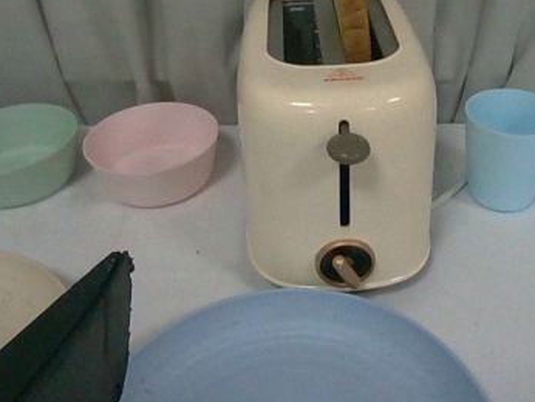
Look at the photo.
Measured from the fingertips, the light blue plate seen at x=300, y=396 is 29 cm away.
